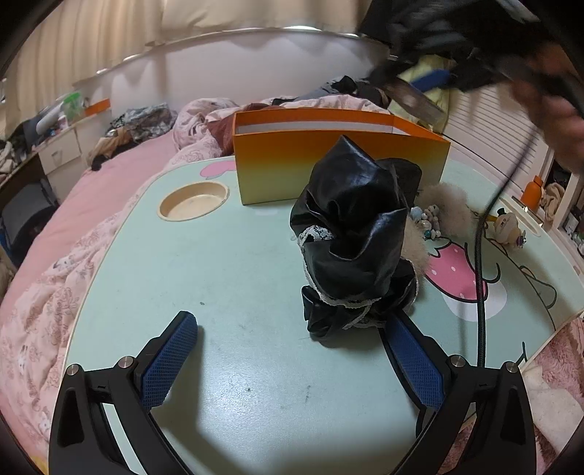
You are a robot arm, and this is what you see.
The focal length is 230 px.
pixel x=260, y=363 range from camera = 9.9 cm
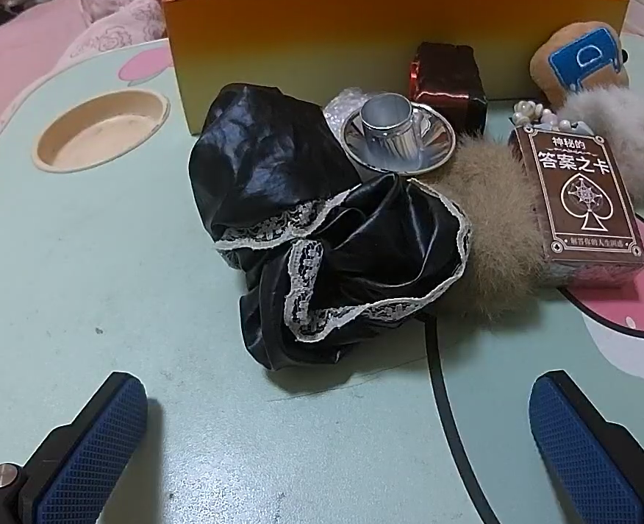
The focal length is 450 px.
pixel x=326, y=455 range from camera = 10.5 cm
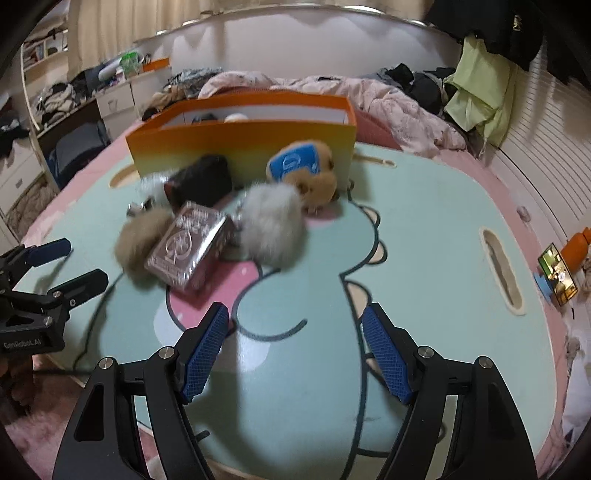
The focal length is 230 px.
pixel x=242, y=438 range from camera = 7.9 cm
